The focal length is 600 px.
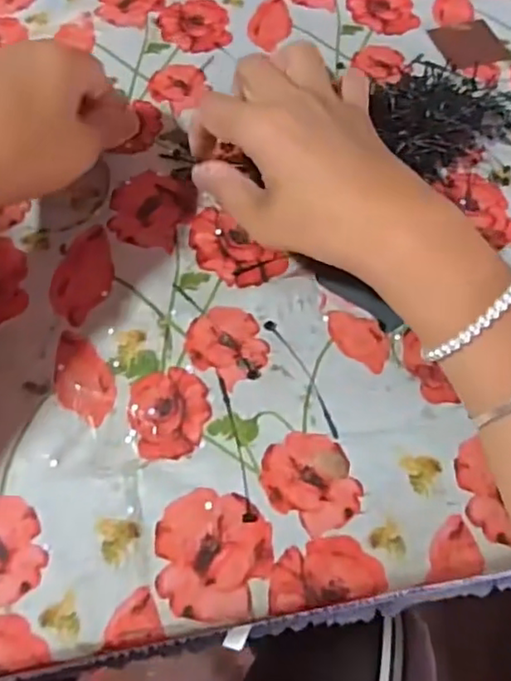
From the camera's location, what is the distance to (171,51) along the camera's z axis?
371 millimetres

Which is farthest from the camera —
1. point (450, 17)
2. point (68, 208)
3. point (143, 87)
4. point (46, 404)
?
point (450, 17)

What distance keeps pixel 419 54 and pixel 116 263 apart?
24.5 cm

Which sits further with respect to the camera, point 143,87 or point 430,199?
point 143,87

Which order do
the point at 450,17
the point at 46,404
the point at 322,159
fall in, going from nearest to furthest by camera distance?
the point at 322,159
the point at 46,404
the point at 450,17

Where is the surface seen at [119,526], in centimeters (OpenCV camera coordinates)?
(-5.6, 7.5, 26.1)

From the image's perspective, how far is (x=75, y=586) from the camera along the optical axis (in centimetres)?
25.2

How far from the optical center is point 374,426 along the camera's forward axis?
28.1 centimetres

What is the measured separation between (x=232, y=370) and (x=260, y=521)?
67 millimetres

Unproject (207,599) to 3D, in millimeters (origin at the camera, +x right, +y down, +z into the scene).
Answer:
(-19, 100, 253)

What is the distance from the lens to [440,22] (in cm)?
39.4

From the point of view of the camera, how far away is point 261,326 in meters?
0.298

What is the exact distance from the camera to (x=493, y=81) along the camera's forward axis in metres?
0.368

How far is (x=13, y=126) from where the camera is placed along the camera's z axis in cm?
23.4

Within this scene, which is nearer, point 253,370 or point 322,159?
point 322,159

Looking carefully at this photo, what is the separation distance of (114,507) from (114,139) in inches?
7.07

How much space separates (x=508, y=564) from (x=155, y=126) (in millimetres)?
286

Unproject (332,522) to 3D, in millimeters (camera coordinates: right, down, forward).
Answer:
(32, 75, 265)

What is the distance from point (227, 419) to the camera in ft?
0.917

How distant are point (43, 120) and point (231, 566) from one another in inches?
7.84

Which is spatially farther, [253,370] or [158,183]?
[158,183]

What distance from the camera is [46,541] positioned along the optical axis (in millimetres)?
257

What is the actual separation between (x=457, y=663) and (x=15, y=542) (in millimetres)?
843
